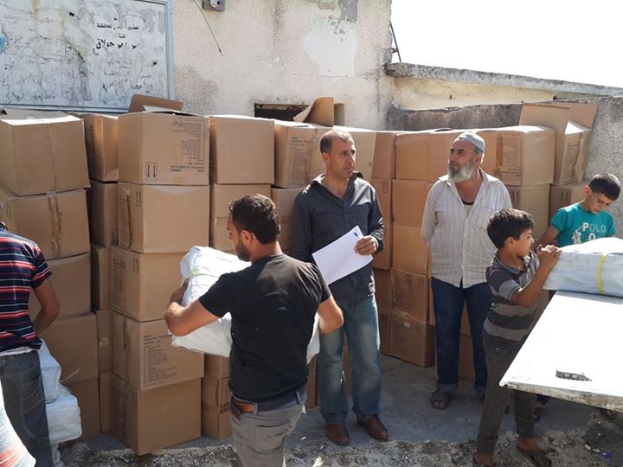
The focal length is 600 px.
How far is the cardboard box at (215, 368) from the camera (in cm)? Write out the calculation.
Endpoints: (204, 366), (228, 366)
Actual span ≈ 13.6 cm
Apparent span = 228 − 204 = 24 px
Depth = focal length × actual span / apparent span = 600 × 13.6 / 24 = 340.0 cm
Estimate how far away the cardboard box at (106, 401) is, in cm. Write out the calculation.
Endpoints: (105, 372), (104, 432)
Actual span ≈ 33.6 cm
Apparent span = √((105 − 104)² + (432 − 372)²) = 60 px
Depth = focal length × actual span / apparent span = 600 × 33.6 / 60 = 336.0 cm
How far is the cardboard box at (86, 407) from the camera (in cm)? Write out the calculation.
Endpoints: (82, 380), (94, 436)
Actual span ≈ 31.3 cm
Apparent span = √((94 − 82)² + (436 − 380)²) = 57 px
Depth = focal length × actual span / apparent span = 600 × 31.3 / 57 = 329.5 cm
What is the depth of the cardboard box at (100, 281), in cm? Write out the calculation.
Endpoints: (100, 246), (100, 310)
Actual span ≈ 34.9 cm
Apparent span = 310 − 246 = 64 px
Depth = focal length × actual span / apparent span = 600 × 34.9 / 64 = 327.2 cm
